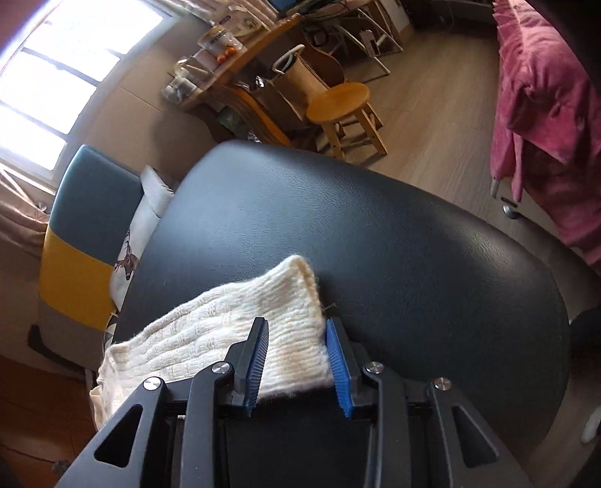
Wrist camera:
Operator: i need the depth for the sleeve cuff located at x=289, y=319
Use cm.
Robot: 13.7 centimeters
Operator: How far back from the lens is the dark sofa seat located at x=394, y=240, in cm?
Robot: 12.5 centimeters
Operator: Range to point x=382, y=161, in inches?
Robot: 29.6 inches
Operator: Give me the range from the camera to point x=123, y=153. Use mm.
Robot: 821 millimeters
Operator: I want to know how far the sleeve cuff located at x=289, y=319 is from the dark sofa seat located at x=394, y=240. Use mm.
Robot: 78 millimeters
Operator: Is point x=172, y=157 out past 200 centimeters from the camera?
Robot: nope
